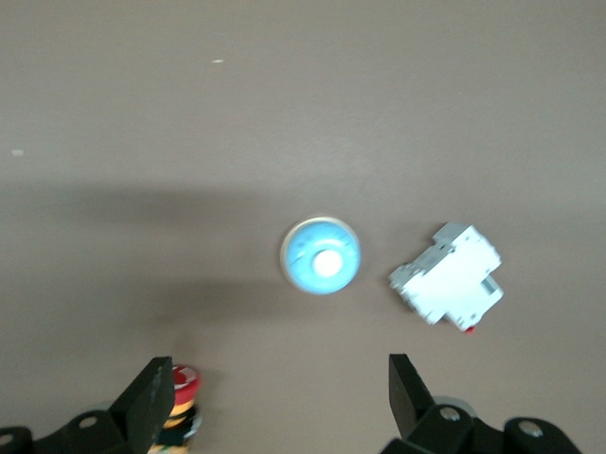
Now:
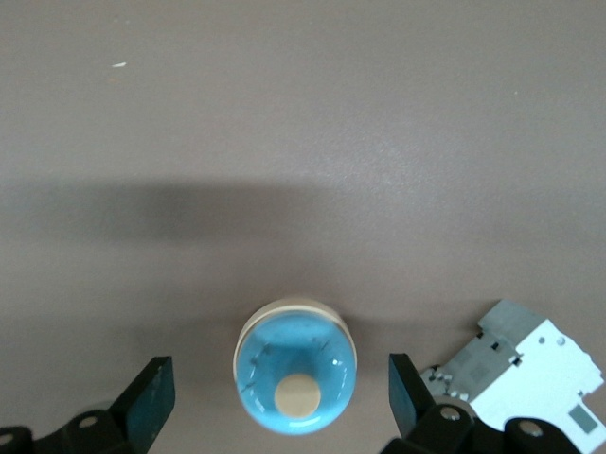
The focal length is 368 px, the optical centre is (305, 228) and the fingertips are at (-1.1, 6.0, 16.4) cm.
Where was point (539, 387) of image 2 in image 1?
[464, 266]
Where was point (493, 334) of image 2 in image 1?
[441, 240]
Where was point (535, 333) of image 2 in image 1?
[463, 234]
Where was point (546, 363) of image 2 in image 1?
[469, 252]
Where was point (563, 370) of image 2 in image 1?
[479, 256]
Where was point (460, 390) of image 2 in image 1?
[420, 270]
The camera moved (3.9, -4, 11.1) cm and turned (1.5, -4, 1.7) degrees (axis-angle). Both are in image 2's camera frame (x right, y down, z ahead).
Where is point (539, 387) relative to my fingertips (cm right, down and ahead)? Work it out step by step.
Match in image 1: (464, 266)
Lens distortion: small
With the camera's turn undone = (464, 266) rotated by (-1.5, 4, -1.7) degrees = (497, 272)
Parallax in y = 272 − 387 = -115 px
Pixels from centre = 272 − 228 = 44 px
Depth = (focal length × move down − pixels from centre × move ahead) ÷ parallax = (368 × (-4) − 44 × 11.1) ÷ (-115) = (-1472 − 488.4) ÷ (-115) = -1960.4 ÷ (-115) = 17.0 cm
Right of the camera ≈ 11.0 cm
Down from the camera ≈ 7.5 cm
Offset = (right, down, depth) − fingertips = (11.0, 7.5, 17.0) − (-1.1, 6.0, 16.4) = (12.1, 1.5, 0.6) cm
If I closed now, would that point be between the fingertips? no
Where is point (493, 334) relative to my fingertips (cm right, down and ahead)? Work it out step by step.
Match in image 1: (441, 240)
Lens distortion: small
With the camera's turn undone = (441, 240) rotated by (-1.5, 4, -1.7) degrees = (472, 246)
Parallax in y = 246 − 334 = -88 px
Pixels from centre = 246 − 228 = 18 px
Depth = (focal length × move down − pixels from centre × move ahead) ÷ parallax = (368 × (-4) − 18 × 11.1) ÷ (-88) = (-1472 − 199.8) ÷ (-88) = -1671.8 ÷ (-88) = 19.0 cm
Right of the camera ≈ 9.9 cm
Down from the camera ≈ 5.5 cm
Offset = (right, down, depth) − fingertips = (9.9, 5.5, 19.0) − (-1.1, 6.0, 16.4) = (11.0, -0.5, 2.6) cm
If I closed now, would that point be between the fingertips? no
